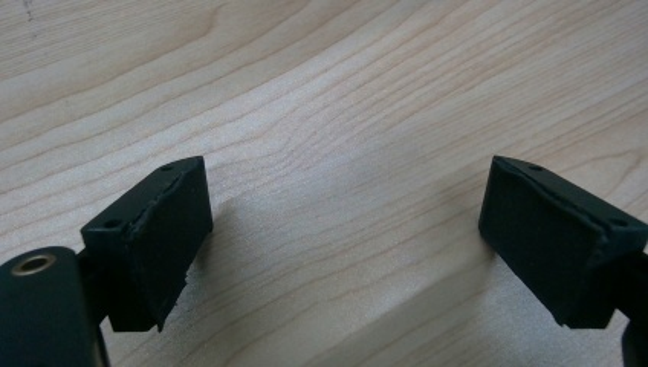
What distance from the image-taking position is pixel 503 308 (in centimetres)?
9.6

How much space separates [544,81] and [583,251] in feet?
0.302

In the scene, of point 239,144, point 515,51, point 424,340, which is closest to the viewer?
point 424,340

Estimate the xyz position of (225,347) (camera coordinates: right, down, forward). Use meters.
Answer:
(-0.027, 0.045, 0.091)

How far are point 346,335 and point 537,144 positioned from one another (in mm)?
94

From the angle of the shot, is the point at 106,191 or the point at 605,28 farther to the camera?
the point at 605,28

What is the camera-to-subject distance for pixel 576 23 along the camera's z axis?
14.4cm

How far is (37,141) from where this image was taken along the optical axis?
0.114m

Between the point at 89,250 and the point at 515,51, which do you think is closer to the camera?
the point at 89,250

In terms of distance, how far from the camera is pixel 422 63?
0.132 m

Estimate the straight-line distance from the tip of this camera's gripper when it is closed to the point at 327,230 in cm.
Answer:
1.7

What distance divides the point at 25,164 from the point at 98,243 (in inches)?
3.12

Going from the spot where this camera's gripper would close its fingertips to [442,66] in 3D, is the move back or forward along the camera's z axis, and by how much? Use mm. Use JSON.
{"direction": "forward", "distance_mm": 21}

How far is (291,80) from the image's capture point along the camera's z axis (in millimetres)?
127

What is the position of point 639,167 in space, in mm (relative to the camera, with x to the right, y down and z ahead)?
(111, -6, 116)

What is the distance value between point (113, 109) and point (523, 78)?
15.7 cm

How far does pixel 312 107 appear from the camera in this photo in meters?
0.123

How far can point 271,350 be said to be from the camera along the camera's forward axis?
90mm

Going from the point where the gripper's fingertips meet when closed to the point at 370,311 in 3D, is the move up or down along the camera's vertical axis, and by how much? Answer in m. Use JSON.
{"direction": "down", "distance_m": 0.035}

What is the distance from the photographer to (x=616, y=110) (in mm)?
126

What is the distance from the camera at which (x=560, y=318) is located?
7.1cm

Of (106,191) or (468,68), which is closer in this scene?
(106,191)

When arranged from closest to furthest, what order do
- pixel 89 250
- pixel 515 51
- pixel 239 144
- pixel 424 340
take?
pixel 89 250 → pixel 424 340 → pixel 239 144 → pixel 515 51

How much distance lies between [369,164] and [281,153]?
0.030 meters

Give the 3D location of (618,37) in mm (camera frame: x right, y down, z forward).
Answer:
(126, -63, 141)

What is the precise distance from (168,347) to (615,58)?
0.195m

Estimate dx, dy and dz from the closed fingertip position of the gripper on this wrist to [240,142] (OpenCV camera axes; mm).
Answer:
(-39, -16, 5)
